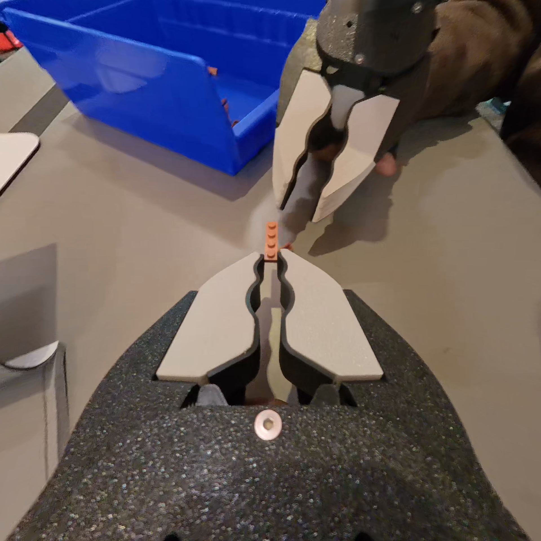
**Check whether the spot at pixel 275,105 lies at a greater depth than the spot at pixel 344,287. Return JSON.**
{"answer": true}

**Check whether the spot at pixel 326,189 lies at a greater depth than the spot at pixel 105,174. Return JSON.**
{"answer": false}

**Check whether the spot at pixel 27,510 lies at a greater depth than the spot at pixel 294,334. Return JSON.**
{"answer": true}

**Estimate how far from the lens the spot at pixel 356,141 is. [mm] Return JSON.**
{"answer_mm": 154}

